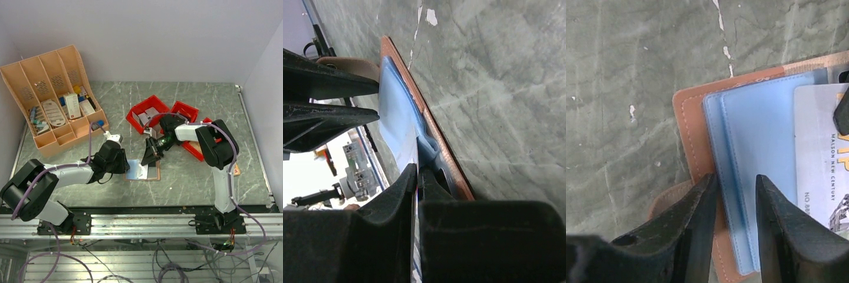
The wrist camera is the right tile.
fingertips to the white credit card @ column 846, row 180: 0.065 metres
